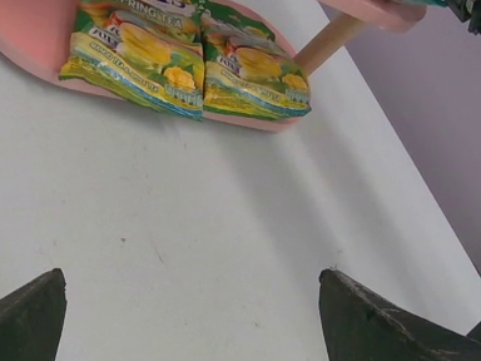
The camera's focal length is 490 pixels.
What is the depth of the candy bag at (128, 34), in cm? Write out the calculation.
Actual size ≈ 12.2 cm
Edge pixels: (75, 23), (202, 51)
Size in the image = √((202 - 75)² + (51 - 23)²) = 130 px
Distance = focal length × actual size / size in the image = 490 × 12.2 / 130 = 46.0 cm
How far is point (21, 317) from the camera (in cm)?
11.3
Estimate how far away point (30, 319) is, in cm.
11.8
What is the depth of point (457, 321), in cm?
62.4
